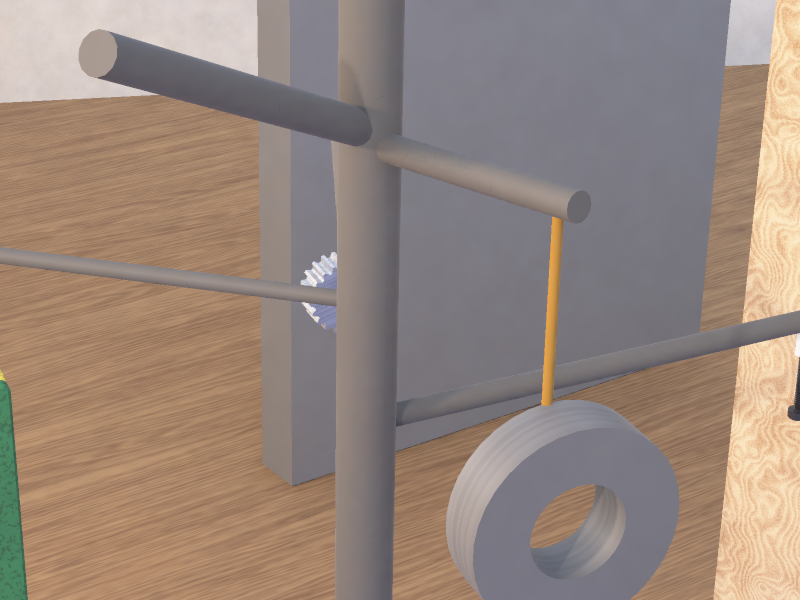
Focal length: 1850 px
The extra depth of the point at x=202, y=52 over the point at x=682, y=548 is 5.2 ft.
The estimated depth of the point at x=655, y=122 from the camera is 8.4 ft.
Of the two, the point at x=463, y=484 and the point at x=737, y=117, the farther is the point at x=737, y=117.
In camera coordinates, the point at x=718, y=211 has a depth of 10.9 ft.
